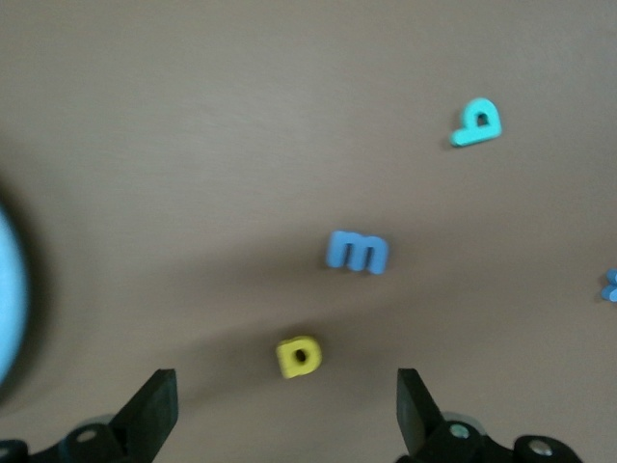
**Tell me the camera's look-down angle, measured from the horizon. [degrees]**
Roughly 84 degrees.

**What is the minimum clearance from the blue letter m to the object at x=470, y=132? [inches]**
Roughly 3 in.

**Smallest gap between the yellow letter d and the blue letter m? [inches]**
Roughly 2 in.

